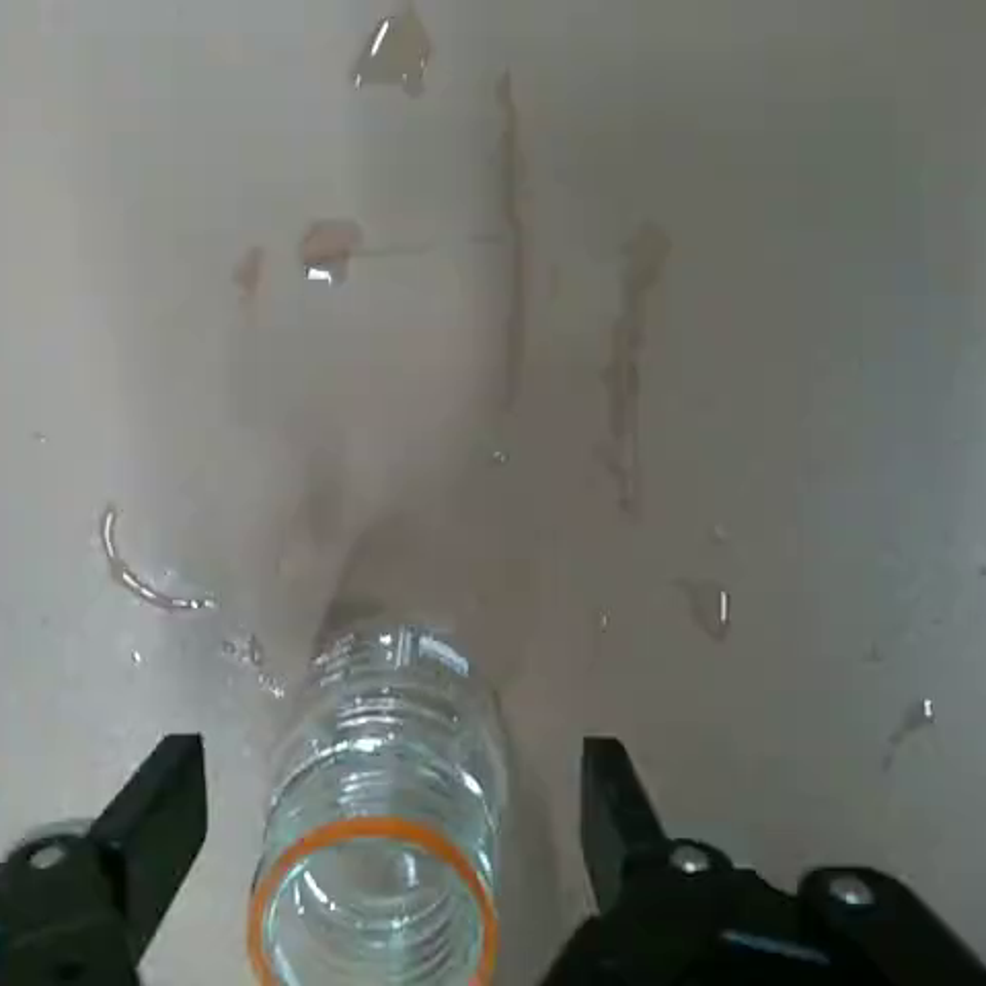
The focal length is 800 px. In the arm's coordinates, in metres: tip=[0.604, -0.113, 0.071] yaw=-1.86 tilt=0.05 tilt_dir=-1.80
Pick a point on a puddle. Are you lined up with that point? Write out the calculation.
Puddle: pixel (397, 52)
Spot straight below the gripper: (396, 762)
Offset right in the image ≈ 0.000 m
Offset up in the image ≈ 0.161 m
Image right, in the arm's axes = (cos(yaw), sin(yaw)) = (cos(-1.86), sin(-1.86)) = (-0.285, -0.958)
Image up, in the arm's axes = (-sin(yaw), cos(yaw)) = (0.958, -0.285)
Move = offset right * image right + offset up * image up = 0.000 * (-0.285, -0.958) + 0.161 * (0.958, -0.285) = (0.154, -0.046) m
Target = tip + move = (0.604, -0.113) + (0.154, -0.046) = (0.758, -0.159) m
Length of the move = sqrt(0.154^2 + (-0.046)^2) = 0.161 m
Lined up (within 0.02 m)? 0.161 >= 0.02, so no
